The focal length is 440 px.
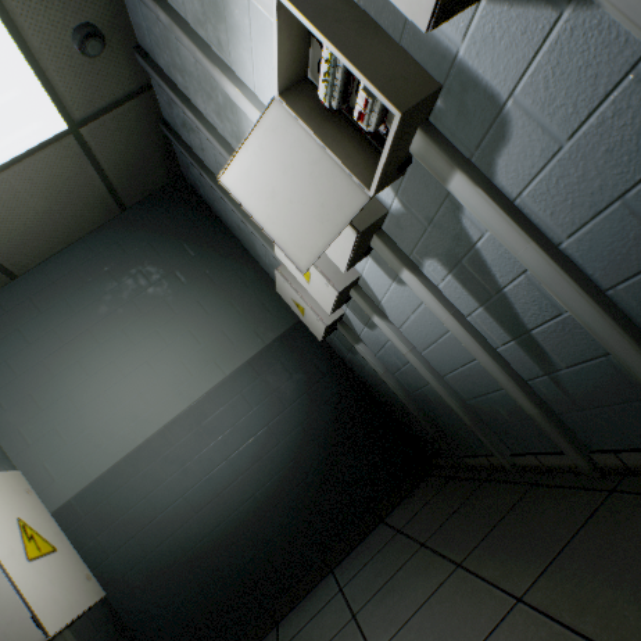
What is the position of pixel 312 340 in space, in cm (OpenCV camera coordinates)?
(-6, 18, 366)

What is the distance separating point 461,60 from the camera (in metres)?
1.08

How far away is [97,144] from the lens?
3.15m

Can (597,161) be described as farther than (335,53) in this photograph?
No

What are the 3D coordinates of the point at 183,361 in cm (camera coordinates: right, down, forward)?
(-108, 33, 352)

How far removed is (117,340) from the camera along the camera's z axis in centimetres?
353

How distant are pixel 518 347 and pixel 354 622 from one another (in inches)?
62.4

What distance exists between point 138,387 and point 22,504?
44.4 inches

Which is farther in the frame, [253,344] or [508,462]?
[253,344]

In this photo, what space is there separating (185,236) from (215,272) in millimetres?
426

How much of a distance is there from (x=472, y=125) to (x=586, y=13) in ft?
1.19

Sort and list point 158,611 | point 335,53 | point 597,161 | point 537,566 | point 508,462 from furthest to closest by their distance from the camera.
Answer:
point 158,611 > point 508,462 > point 537,566 > point 335,53 > point 597,161

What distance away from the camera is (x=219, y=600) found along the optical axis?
3.03m

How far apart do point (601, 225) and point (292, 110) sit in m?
1.02

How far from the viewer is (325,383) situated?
356 cm

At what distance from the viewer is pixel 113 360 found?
347cm

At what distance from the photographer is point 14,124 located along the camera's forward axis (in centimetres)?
264

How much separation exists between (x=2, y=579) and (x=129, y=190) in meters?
2.83

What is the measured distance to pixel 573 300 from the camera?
120 cm

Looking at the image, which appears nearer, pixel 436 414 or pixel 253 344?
pixel 436 414

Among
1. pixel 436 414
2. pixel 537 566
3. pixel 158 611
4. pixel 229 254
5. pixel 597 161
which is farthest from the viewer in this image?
pixel 229 254

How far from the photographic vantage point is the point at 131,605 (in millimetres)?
2972

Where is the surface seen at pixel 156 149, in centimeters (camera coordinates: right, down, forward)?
(-129, -133, 355)
